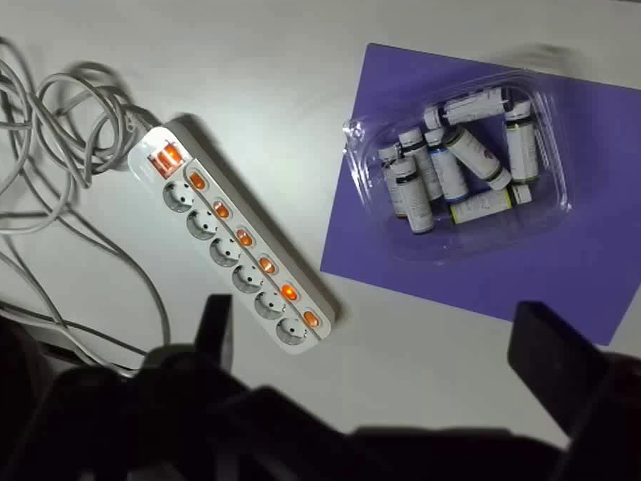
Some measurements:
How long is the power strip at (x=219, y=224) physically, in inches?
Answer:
Estimated 12.4 in.
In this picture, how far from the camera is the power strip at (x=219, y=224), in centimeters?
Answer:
Around 60.3 cm.
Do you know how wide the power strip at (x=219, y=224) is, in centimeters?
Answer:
8.0 cm or so.
